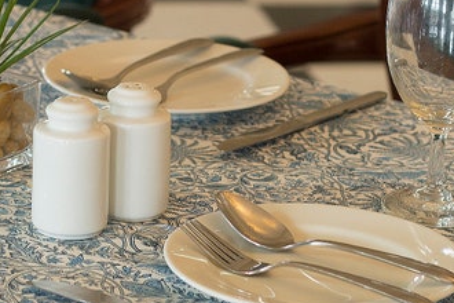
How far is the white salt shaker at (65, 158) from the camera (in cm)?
114.1
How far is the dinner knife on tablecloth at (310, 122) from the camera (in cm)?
139.6
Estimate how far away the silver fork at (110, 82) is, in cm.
144.9
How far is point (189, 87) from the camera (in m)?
1.47
